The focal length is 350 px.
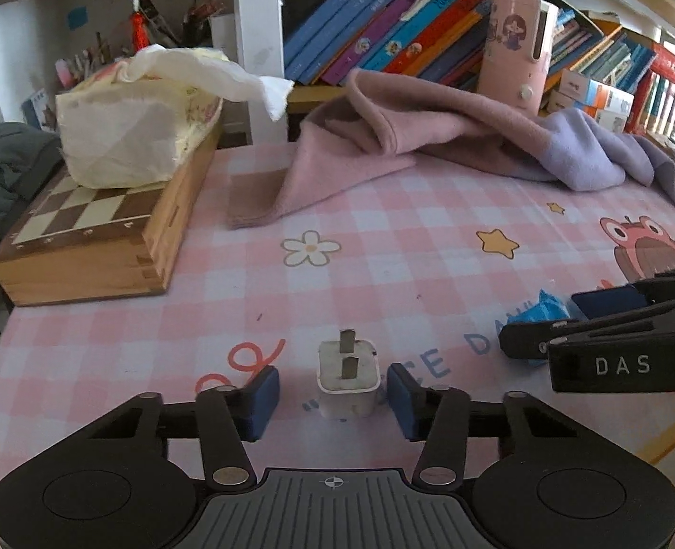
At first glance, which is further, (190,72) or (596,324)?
(190,72)

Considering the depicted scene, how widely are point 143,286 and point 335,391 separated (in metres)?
0.145

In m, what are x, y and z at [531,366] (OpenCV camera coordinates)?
(0.110, 0.051, 0.174)

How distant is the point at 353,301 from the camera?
207 mm

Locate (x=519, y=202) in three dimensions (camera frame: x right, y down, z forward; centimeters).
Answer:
(17.1, -6.9, 29.8)

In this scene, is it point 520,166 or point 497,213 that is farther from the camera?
point 520,166

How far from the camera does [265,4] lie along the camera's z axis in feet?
0.855

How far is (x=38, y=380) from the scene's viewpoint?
0.503ft

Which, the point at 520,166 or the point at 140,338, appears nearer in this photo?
the point at 140,338

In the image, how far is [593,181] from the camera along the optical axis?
309 mm

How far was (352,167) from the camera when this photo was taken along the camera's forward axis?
0.279 metres

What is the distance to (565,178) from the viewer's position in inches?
12.00

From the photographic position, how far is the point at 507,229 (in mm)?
263

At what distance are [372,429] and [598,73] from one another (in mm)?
615

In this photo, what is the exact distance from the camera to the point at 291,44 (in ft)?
1.193

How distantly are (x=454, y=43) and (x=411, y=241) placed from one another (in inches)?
12.47

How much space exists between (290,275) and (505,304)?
138 millimetres

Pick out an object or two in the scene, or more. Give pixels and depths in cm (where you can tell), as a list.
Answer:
- wooden chess box [93, 240]: 17.3 cm
- packet [540, 313]
- tissue pack [141, 121]: 17.5 cm
- bookshelf [406, 22]: 35.2 cm
- white plug adapter [347, 380]: 13.2 cm
